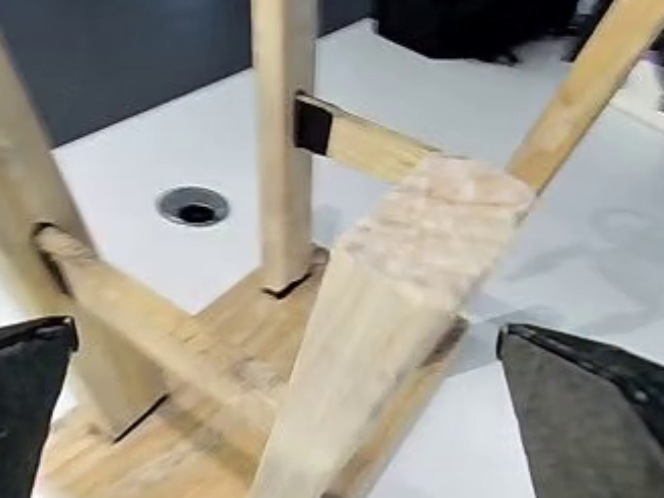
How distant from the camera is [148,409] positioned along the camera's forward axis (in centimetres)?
28.9

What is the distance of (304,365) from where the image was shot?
150 mm

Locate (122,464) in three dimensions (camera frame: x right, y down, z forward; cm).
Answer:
(-9.6, 9.8, 26.7)

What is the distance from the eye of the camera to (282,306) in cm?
38.4

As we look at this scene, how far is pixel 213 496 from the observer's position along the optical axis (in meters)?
0.26

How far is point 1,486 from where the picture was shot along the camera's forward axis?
75mm

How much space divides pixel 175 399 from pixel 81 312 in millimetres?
98

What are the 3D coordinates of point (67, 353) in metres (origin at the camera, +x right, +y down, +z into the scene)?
(-0.043, 0.017, 0.097)

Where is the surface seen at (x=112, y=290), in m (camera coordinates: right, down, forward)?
(-0.073, 0.014, 0.200)

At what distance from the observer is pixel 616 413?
67mm

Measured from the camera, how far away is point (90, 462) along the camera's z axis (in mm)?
266

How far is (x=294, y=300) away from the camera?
391 mm

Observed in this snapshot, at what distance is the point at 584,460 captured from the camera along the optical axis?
0.241 feet
